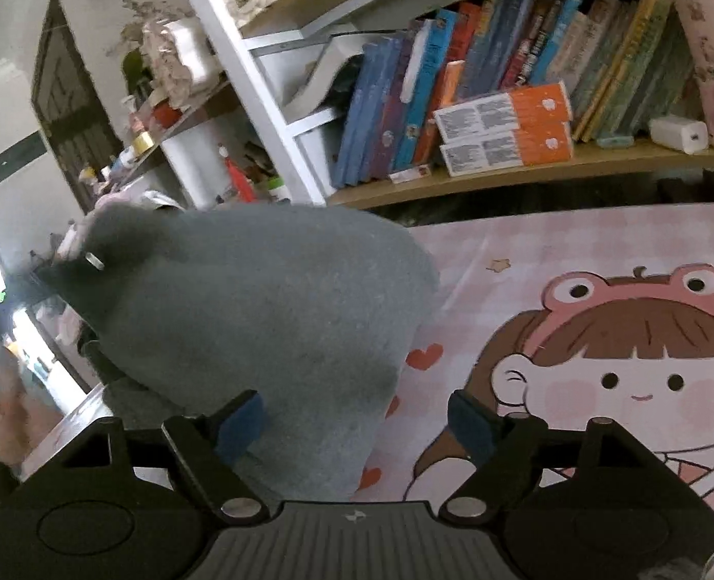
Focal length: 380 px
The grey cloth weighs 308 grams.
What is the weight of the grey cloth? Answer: The grey cloth weighs 308 grams.
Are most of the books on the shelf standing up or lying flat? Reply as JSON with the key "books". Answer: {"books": "standing up"}
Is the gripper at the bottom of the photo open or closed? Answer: The gripper is open.
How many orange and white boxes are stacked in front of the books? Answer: Two boxes
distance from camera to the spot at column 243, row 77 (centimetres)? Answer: 43.6
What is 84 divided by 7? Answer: 84 divided by 7 is 12.
